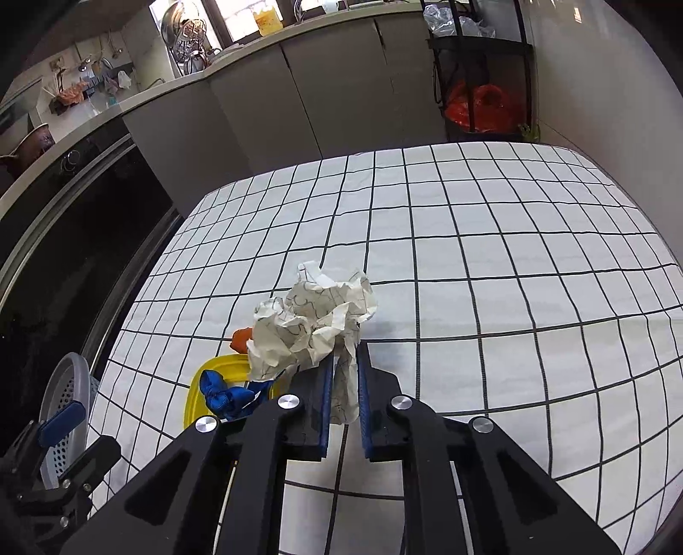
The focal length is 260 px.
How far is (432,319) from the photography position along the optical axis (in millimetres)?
163

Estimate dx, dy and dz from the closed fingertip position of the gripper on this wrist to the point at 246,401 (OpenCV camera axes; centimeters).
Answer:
(-5.7, 2.7, 0.6)

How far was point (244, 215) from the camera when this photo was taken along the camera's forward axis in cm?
33.1

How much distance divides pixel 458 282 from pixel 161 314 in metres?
0.308

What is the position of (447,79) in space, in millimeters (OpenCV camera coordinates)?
(374, -759, 652)

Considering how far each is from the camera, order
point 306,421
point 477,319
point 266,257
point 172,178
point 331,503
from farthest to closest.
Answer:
point 172,178 > point 266,257 > point 477,319 > point 331,503 > point 306,421

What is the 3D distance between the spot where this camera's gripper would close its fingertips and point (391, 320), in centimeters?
5.6

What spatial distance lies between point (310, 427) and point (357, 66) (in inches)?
41.88

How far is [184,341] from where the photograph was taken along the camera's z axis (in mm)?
215

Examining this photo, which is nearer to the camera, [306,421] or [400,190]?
[306,421]

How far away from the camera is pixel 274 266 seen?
9.51 inches

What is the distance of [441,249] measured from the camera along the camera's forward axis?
19.9 cm

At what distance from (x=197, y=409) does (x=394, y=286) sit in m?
0.169

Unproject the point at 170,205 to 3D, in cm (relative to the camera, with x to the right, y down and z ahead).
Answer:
(-54.7, -27.5, 67.4)

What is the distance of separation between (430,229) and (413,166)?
4.99 inches

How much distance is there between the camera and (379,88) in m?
0.753

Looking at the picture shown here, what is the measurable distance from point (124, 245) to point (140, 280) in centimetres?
11.1

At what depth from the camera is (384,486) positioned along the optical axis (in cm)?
10.8

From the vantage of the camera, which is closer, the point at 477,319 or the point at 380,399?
the point at 380,399

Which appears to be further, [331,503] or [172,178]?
[172,178]

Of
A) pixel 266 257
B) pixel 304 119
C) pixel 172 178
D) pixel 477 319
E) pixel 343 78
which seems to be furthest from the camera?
pixel 304 119

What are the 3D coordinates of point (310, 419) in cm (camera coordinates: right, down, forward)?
(-1.0, 3.7, 7.1)

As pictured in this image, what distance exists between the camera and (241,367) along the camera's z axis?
0.164m

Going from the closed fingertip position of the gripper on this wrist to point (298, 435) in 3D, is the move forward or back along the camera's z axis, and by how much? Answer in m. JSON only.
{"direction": "back", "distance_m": 0.064}

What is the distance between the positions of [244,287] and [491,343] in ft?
0.690

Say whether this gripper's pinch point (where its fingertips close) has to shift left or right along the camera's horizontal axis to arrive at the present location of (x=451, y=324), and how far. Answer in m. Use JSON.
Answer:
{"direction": "right", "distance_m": 0.069}

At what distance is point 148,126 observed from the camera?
52.5cm
